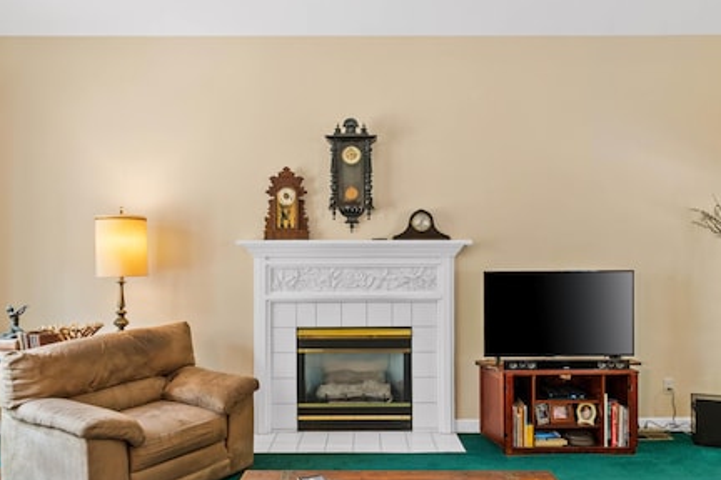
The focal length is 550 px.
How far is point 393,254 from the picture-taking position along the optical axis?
13.3ft

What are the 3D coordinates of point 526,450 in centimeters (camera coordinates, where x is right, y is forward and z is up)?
(111, 370, -143)

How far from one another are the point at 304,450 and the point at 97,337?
5.07 ft

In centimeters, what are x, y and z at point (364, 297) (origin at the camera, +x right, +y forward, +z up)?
(3, 405, -43)

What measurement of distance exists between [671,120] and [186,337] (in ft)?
12.8

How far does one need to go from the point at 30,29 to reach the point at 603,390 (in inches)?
192

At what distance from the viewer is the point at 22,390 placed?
2.74 meters

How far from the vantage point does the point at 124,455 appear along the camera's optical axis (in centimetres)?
260

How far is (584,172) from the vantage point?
4248 mm

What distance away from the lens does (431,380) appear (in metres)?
4.09

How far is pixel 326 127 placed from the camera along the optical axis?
13.7ft

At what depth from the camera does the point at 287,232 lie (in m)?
4.05

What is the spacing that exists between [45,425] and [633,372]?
3.56 meters

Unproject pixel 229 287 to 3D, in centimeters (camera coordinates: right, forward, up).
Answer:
(-101, 411, -37)

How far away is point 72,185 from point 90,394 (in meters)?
1.78

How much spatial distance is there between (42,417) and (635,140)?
14.1ft

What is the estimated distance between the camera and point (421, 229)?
13.5 feet

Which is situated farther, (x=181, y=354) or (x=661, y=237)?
(x=661, y=237)

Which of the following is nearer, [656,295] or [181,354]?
[181,354]

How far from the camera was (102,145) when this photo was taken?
161 inches
